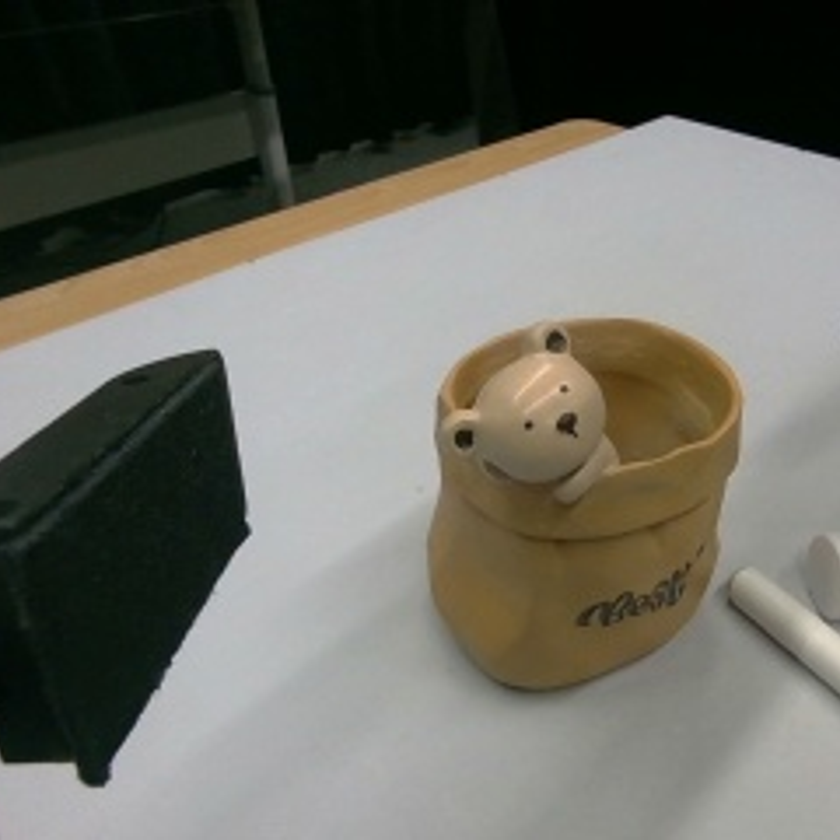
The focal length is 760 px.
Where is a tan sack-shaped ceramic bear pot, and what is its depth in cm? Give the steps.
Pixel: (568, 575)
Edge pixels: (438, 494), (718, 513)
Size in pixels = √((718 - 438)² + (513 - 494)²) = 281 px
Physical size ≈ 7.4 cm
Depth = focal length · physical size / size in pixels = 760 · 7.4 / 281 = 20.0 cm
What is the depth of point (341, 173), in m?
2.341
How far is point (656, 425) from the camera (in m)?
0.231
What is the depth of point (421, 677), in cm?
21.7
